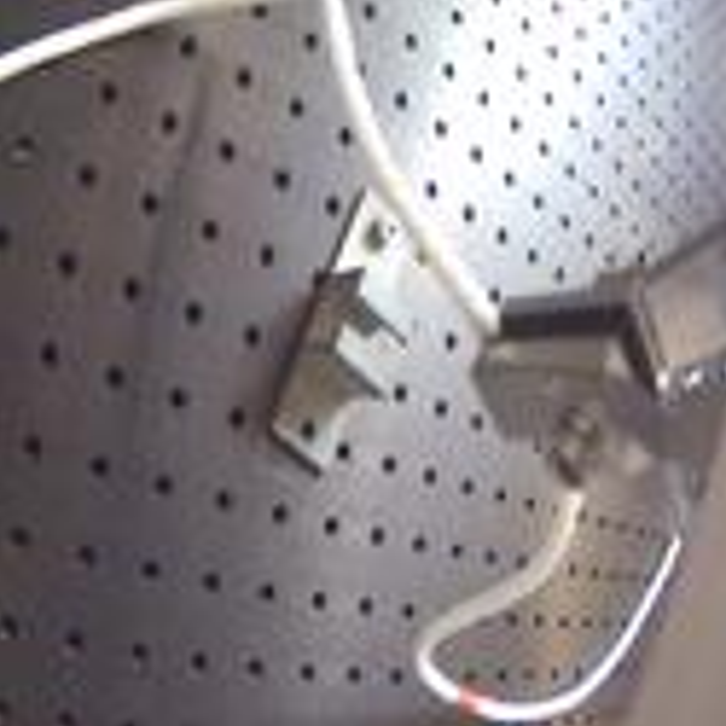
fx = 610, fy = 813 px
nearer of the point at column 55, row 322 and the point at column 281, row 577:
The point at column 55, row 322.
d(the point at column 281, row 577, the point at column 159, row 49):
6.4 inches.
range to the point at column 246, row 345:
9.1 inches.
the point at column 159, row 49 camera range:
8.2 inches.
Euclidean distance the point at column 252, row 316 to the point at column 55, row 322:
3.0 inches.
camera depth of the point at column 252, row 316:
9.1 inches.
